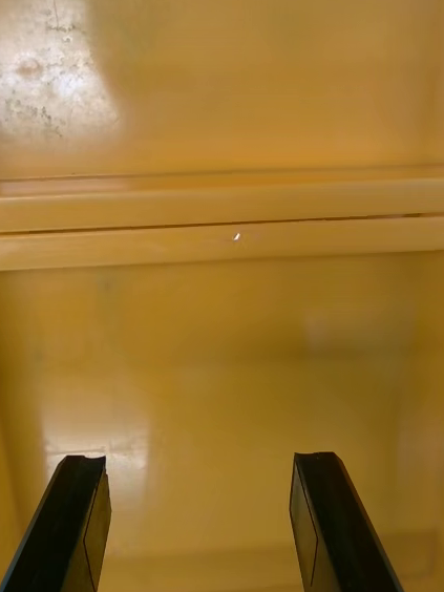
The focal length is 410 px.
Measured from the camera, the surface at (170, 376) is 261 mm away.
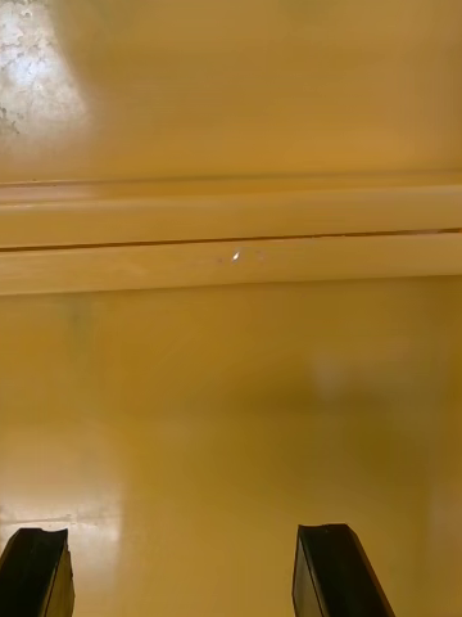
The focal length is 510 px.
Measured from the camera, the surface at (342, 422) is 269 mm away.
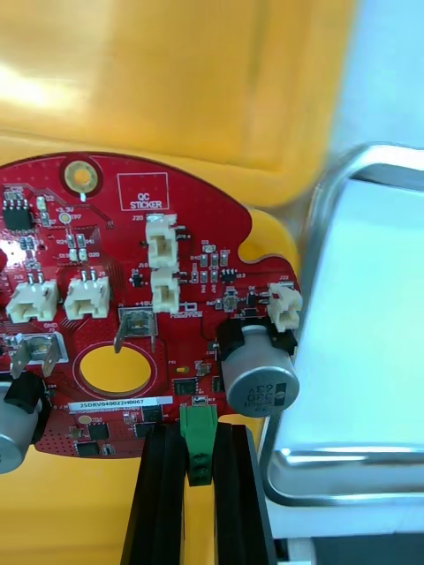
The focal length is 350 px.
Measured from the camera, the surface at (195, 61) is 191 mm away.
